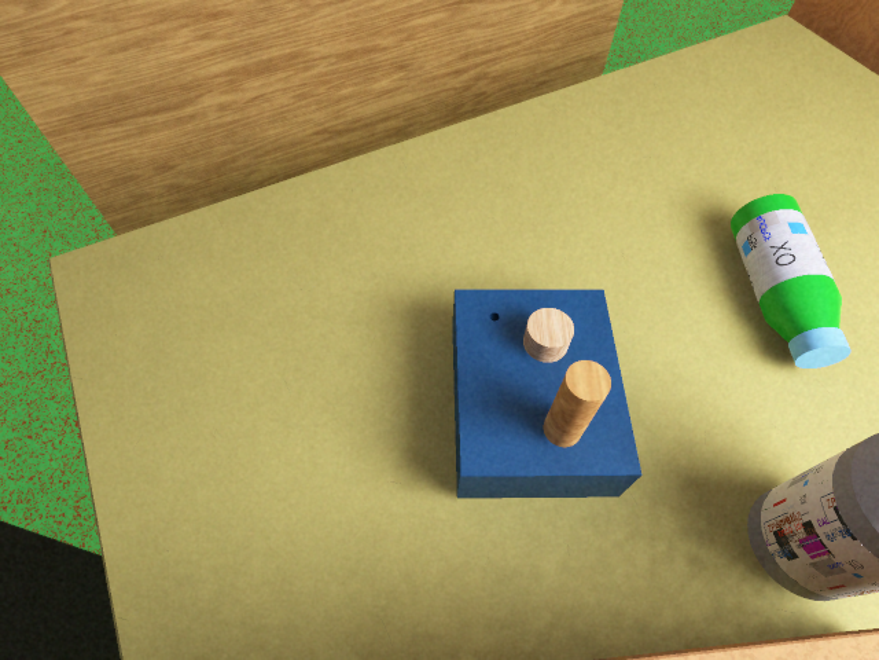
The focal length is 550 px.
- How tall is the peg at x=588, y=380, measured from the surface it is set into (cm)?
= 6
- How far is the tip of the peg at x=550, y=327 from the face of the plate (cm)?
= 2
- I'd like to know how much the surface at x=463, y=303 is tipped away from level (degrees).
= 0
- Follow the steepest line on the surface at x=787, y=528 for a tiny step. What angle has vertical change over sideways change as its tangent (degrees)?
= 90
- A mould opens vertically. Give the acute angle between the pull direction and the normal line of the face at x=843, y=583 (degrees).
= 90
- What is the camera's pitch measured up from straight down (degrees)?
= 32
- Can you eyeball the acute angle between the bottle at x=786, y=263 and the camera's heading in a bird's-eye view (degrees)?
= 1
